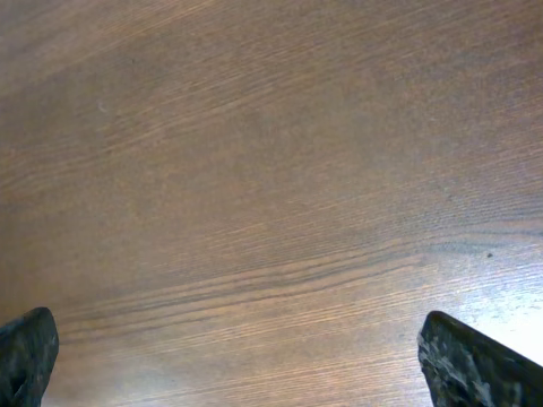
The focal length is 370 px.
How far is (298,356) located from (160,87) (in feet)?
0.912

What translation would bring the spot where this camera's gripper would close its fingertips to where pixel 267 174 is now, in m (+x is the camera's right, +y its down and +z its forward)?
(0.005, -0.060, 0.234)

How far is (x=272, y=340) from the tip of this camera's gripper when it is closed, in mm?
257

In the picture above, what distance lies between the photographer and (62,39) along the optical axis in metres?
0.347

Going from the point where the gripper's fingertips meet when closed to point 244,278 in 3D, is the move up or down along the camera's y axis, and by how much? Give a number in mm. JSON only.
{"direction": "down", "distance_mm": 34}

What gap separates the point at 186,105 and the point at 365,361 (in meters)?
0.278

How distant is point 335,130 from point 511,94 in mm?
136

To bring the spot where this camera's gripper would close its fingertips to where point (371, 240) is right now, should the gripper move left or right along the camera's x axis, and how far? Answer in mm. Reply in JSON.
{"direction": "right", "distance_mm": 93}

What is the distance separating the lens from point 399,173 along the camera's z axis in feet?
1.033

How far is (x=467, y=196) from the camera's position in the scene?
12.19 inches

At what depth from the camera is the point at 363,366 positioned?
1.069ft

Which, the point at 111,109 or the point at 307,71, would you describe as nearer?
the point at 307,71

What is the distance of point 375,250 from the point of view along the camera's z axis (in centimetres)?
32.0

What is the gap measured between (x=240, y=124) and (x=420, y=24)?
6.61 inches

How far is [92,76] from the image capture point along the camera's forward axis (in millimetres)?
345

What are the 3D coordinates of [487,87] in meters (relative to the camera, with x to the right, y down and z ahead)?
(0.169, -0.092, 0.304)

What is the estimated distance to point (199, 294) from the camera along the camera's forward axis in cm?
34.1

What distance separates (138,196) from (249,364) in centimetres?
19.0

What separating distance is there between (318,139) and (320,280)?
0.123 m

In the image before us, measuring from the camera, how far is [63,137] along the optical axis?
351 mm

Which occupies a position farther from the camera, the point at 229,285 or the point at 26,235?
the point at 26,235

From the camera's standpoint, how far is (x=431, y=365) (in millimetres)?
95

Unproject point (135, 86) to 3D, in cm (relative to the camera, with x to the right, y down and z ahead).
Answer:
(-13.0, -11.2, 34.0)

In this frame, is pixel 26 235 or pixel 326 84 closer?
pixel 326 84

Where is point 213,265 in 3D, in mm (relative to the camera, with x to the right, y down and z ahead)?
(-54, 57, 338)
